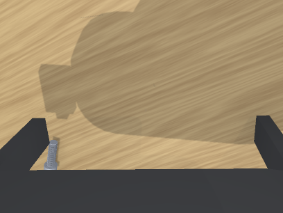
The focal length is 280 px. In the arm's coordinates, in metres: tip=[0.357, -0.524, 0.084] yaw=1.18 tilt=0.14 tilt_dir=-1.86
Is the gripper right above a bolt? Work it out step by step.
Bolt: at (51, 156)
Where the gripper would land: (154, 118)
Offset right in the picture ~ -0.063 m
Offset up in the picture ~ -0.026 m
Picture right, in the arm's axes = (cos(yaw), sin(yaw)) = (cos(1.18), sin(1.18)) = (0.381, 0.925)
Picture up, in the arm's axes = (-sin(yaw), cos(yaw)) = (-0.925, 0.381)
Move = offset right * picture right + offset up * picture up = -0.063 * (0.381, 0.925) + (-0.026) * (-0.925, 0.381) = (0.000, -0.068) m
Target = tip + move = (0.357, -0.524) + (0.000, -0.068) = (0.357, -0.592) m
Length of the move = sqrt(0.000**2 + (-0.068)**2) = 0.068 m
Lined up (within 0.02 m)? 0.068 >= 0.02, so no
